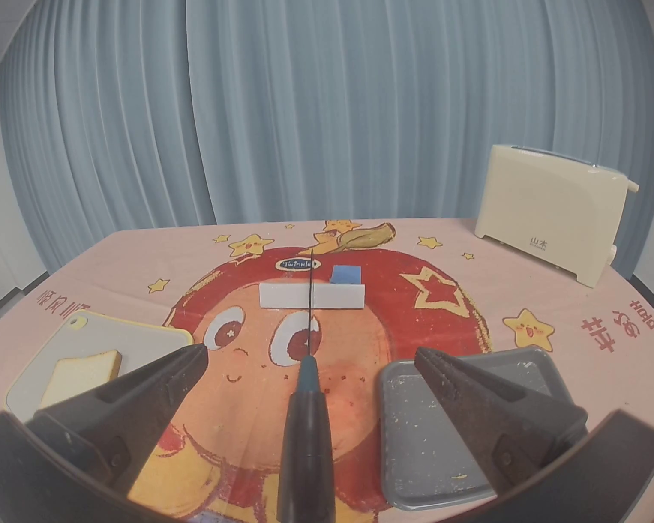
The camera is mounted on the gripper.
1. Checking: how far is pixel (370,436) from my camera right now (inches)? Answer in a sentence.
From the look of it, pixel (370,436) is 5.2 in from the camera.
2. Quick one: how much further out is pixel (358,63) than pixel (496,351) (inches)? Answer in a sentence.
Compared with pixel (496,351), pixel (358,63) is farther from the lens by 17.4 in.
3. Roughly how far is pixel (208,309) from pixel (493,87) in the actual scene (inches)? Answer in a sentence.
From pixel (208,309) to pixel (493,87) it is 45.1 in.
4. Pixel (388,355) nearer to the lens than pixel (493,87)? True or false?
True
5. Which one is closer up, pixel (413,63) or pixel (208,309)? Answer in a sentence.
When pixel (413,63) and pixel (208,309) are compared by distance to the camera, the closer is pixel (208,309).
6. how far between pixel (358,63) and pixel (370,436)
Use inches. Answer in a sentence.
In the real scene, pixel (358,63) and pixel (370,436) are separated by 37.9 in, point to point.
